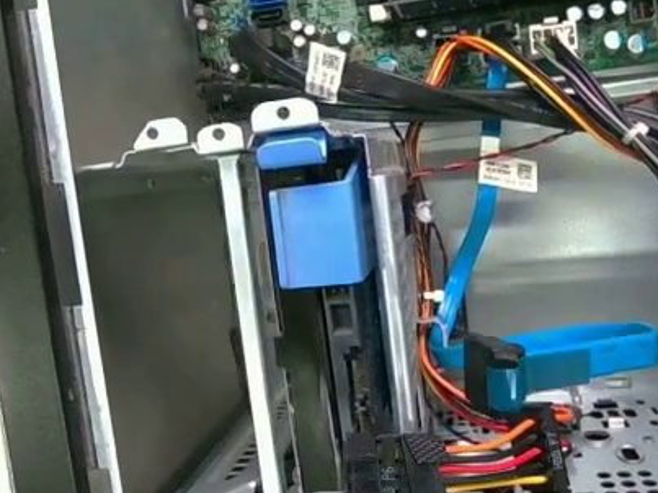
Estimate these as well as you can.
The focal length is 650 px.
is the point at <15, 43> nearer to camera compared to the point at <588, 484>
Answer yes or no.

yes

How far away from the viewer does the point at <596, 479> sit?

about 236 millimetres

Checking: how far is the point at <131, 343> from my camera right now?

about 231 millimetres

Compute the depth of the point at <368, 10> in camera coordinates.

about 293 millimetres

Find the real distance, not the image one, between the point at <167, 203> and the point at <131, 343>.

about 68 millimetres

